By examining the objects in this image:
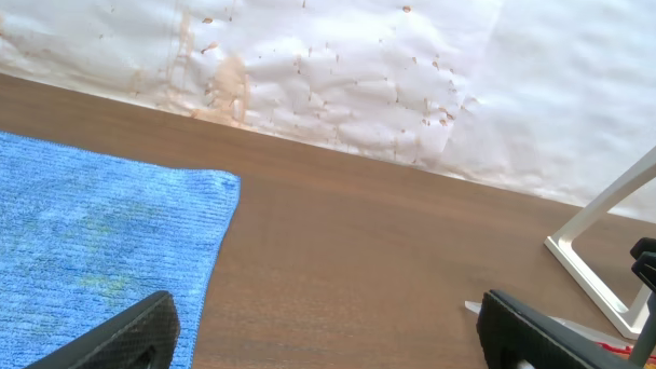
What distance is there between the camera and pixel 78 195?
346 millimetres

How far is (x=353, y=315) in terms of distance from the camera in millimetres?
318

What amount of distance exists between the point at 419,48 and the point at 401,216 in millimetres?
271

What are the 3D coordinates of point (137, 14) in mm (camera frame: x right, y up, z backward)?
(-285, 255, -512)

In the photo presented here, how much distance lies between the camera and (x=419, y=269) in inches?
15.76

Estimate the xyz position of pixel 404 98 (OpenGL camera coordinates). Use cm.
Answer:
(12.7, 14.4, -59.0)

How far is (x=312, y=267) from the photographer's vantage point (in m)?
0.36

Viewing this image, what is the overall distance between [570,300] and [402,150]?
12.96 inches

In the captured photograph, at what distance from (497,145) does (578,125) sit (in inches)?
5.72

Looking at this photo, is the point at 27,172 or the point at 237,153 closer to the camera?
the point at 27,172

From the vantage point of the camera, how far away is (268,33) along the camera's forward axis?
1.757ft

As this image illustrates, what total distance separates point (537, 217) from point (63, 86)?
818 mm

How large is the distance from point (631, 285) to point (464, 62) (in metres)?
0.40

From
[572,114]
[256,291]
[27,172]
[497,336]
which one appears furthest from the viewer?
[572,114]

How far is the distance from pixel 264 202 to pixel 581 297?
40.8 centimetres

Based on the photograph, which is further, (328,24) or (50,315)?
(328,24)

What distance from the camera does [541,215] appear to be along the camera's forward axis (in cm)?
61.8

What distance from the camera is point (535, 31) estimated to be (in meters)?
0.56

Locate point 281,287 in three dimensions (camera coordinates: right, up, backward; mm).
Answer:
(-43, -95, -323)

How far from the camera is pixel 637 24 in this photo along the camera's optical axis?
22.22 inches

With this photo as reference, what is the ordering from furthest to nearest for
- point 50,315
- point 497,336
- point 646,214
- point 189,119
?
point 646,214
point 189,119
point 50,315
point 497,336

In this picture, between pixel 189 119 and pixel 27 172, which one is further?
pixel 189 119

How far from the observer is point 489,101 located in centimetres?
60.2
